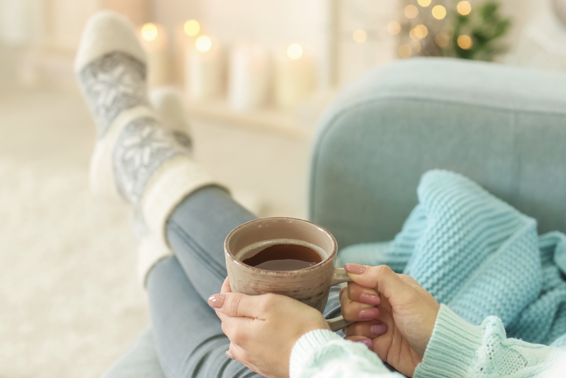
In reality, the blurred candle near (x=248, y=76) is 95 mm wide.
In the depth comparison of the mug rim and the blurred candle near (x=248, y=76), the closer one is the mug rim.
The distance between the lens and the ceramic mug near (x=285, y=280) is 597 mm.
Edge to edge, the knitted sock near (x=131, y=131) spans 118 mm.
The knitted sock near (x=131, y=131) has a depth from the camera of 936 mm.
